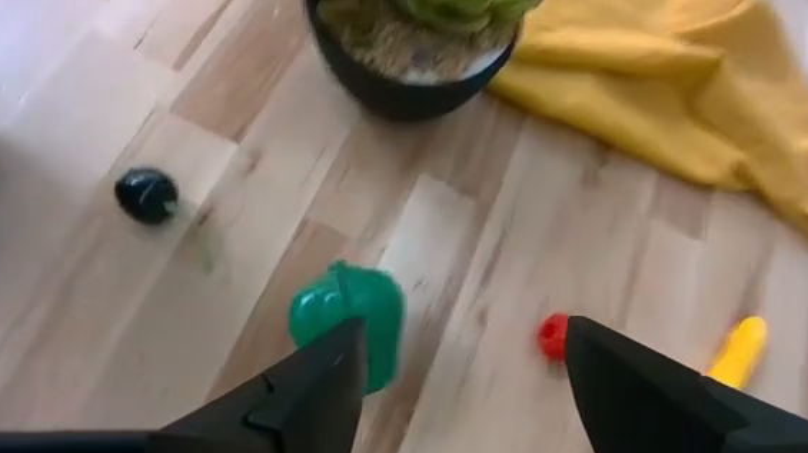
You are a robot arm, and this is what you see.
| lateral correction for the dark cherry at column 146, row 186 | left |
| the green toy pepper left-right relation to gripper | left |
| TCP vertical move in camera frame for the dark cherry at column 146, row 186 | up |
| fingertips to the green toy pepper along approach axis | 7.2 cm |
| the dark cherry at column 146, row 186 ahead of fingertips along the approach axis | 9.9 cm |
